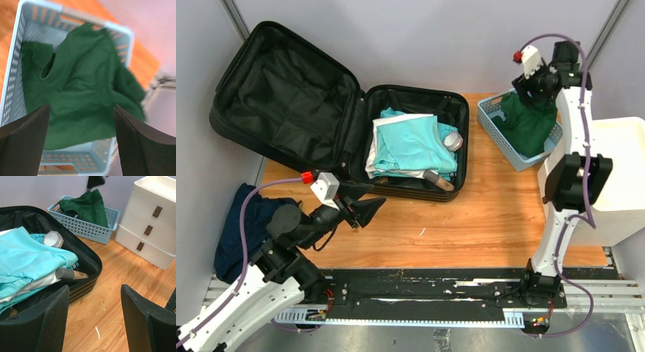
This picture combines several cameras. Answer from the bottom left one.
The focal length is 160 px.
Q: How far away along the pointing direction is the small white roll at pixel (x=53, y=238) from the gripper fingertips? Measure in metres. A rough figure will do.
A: 0.32 metres
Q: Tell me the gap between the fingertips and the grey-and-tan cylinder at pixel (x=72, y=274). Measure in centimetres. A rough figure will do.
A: 30 centimetres
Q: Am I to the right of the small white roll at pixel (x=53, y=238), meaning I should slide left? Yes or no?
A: yes
